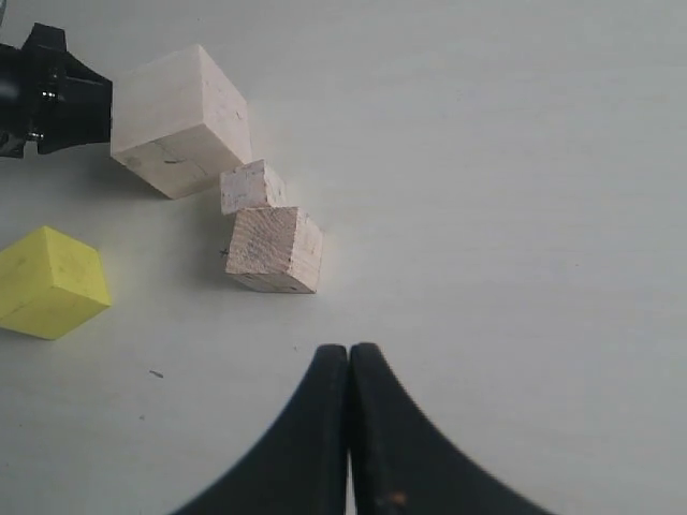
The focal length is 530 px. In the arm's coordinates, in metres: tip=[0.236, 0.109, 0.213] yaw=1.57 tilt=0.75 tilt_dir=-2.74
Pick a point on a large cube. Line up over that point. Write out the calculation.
Large cube: pixel (54, 289)
Going straight down, the gripper lands at: (464, 403)
Error right in the picture ≈ -0.291 m
Error up in the picture ≈ 0.078 m
Picture right, in the arm's axes = (cos(yaw), sin(yaw)) = (cos(1.57), sin(1.57)) = (0.001, 1.000)
Picture up, in the arm's axes = (-sin(yaw), cos(yaw)) = (-1.000, 0.001)
Move = error right * picture right + error up * picture up = -0.291 * (0.001, 1.000) + 0.078 * (-1.000, 0.001) = (-0.078, -0.291) m
Target = tip + move = (0.236, 0.109) + (-0.078, -0.291) = (0.158, -0.182) m
Distance to move = sqrt((-0.078)^2 + (-0.291)^2) = 0.301 m
Lined up before the move (within 0.02 m)? 0.301 >= 0.02, so no
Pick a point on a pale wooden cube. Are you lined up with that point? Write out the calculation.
Pale wooden cube: pixel (179, 115)
Going straight down, the gripper lands at: (464, 403)
Error right in the picture ≈ -0.185 m
Error up in the picture ≈ 0.197 m
Picture right, in the arm's axes = (cos(yaw), sin(yaw)) = (cos(1.57), sin(1.57)) = (0.001, 1.000)
Picture up, in the arm's axes = (-sin(yaw), cos(yaw)) = (-1.000, 0.001)
Move = error right * picture right + error up * picture up = -0.185 * (0.001, 1.000) + 0.197 * (-1.000, 0.001) = (-0.197, -0.185) m
Target = tip + move = (0.236, 0.109) + (-0.197, -0.185) = (0.039, -0.076) m
Distance to move = sqrt((-0.197)^2 + (-0.185)^2) = 0.270 m
Lined up (within 0.02 m)? 0.270 >= 0.02, so no
